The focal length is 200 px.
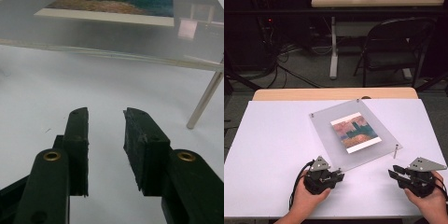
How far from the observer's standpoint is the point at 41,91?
205 millimetres

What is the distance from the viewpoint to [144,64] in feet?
0.77

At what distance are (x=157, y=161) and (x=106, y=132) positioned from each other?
4.17 inches

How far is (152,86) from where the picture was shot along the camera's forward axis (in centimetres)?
21.3

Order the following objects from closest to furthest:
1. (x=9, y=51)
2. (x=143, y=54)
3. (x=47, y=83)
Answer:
(x=143, y=54), (x=47, y=83), (x=9, y=51)

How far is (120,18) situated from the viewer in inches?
7.26

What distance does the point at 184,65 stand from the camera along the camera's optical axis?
0.13 metres

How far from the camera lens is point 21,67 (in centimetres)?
22.9

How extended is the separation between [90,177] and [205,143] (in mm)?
98

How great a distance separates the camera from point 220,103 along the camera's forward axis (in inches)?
7.95

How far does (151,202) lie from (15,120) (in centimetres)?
13.6

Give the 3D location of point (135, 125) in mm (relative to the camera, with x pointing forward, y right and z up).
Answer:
(85, 9, -6)

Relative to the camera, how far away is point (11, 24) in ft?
0.56

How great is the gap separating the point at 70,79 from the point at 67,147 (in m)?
0.15

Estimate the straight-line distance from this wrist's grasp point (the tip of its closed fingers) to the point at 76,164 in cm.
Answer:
4.2

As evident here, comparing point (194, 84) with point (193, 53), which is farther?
point (194, 84)

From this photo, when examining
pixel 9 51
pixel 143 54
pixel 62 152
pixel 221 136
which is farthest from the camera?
pixel 9 51

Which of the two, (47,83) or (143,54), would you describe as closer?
(143,54)

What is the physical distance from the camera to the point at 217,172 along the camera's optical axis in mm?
160

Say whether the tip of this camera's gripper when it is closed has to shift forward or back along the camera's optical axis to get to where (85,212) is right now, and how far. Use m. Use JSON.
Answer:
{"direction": "forward", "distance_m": 0.025}

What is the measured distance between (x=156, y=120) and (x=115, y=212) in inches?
3.38

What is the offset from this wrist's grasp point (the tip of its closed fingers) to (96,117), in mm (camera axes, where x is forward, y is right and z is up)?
(74, -11, 1)

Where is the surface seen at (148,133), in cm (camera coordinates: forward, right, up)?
(7.6, 1.3, -0.8)

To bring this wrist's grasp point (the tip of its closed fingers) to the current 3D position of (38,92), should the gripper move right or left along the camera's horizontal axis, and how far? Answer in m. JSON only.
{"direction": "left", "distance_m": 0.072}

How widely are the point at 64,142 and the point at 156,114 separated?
5.19 inches

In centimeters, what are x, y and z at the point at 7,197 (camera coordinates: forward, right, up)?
(6.0, -3.3, -2.7)

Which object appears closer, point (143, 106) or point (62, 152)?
point (62, 152)
